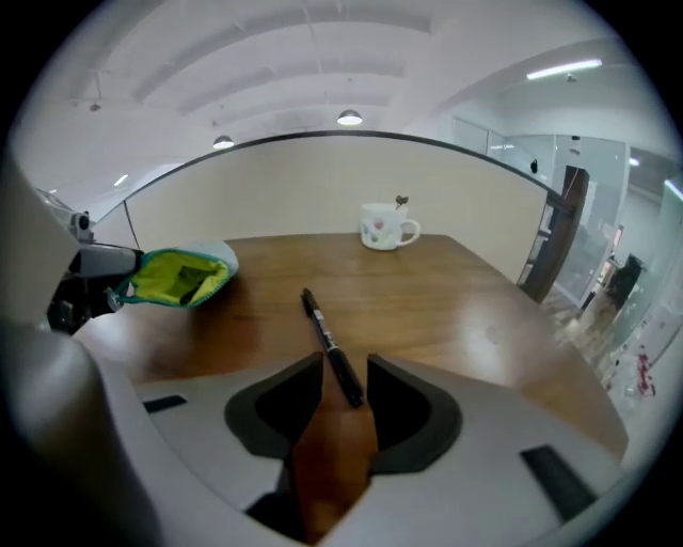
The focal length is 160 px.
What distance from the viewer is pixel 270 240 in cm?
40.8

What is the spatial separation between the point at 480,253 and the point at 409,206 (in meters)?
0.34

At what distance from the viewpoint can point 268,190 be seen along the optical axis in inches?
14.90

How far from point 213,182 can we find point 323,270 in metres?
0.43

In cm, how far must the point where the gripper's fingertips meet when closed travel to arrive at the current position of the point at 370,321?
7.7

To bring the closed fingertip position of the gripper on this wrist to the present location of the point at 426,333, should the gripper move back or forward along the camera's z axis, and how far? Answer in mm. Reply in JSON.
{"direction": "forward", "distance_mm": 47}

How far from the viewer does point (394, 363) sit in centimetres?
8.7

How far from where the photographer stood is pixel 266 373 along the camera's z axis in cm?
6.6

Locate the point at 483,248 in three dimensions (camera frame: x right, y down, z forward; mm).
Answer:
(509, -95, 469)

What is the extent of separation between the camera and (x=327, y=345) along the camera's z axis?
0.14m

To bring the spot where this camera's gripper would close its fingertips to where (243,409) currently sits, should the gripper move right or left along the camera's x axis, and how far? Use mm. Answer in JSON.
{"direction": "left", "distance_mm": 25}

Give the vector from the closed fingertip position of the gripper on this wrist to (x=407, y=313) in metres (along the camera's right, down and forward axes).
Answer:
(0.083, -0.007, 0.074)

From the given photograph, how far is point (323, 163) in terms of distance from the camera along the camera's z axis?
1.158 ft

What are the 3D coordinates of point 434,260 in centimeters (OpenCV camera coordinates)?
(18.6, -2.9, 30.0)

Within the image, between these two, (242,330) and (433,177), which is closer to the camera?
(242,330)

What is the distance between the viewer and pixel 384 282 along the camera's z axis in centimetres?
23.8

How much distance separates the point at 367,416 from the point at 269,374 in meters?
0.08

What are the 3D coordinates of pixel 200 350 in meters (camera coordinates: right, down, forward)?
(-0.153, 0.082, 0.128)

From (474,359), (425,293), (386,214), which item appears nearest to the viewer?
(474,359)

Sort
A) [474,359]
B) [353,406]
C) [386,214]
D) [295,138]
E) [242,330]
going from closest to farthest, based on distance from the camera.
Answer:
[353,406], [474,359], [242,330], [386,214], [295,138]

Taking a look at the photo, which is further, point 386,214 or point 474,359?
point 386,214

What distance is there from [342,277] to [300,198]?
27.3cm

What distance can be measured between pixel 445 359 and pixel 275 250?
0.36 m

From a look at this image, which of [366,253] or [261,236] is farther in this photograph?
[261,236]

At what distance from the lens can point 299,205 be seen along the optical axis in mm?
403

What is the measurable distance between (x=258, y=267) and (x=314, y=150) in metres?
0.31

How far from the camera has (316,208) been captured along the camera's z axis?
0.41 m
